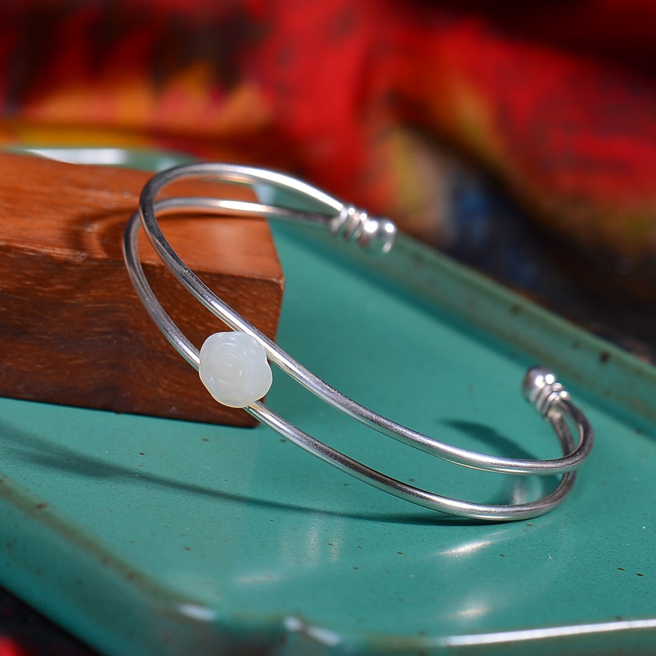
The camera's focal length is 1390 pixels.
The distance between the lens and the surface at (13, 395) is 17.0 cm.
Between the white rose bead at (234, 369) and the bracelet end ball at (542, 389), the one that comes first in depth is the white rose bead.
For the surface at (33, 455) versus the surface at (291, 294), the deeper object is the surface at (291, 294).
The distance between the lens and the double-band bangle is 15.5 cm.
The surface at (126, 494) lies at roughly 15.3 cm from the camera.
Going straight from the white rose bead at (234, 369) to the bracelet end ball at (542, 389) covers 5.3 cm.
